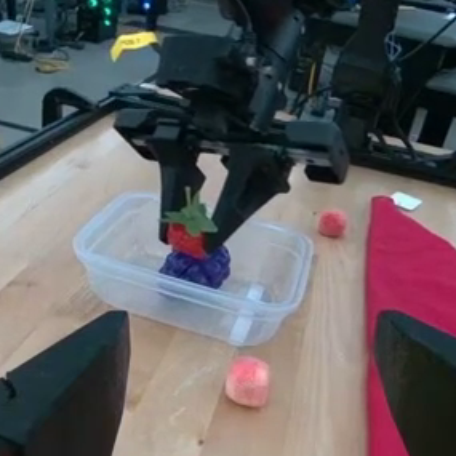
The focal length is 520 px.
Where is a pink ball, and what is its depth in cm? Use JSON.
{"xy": [248, 370], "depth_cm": 32.8}
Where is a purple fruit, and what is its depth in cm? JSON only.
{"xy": [213, 272], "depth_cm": 40.3}
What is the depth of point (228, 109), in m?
0.36
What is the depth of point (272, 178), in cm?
36.5
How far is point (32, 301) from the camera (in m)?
0.39
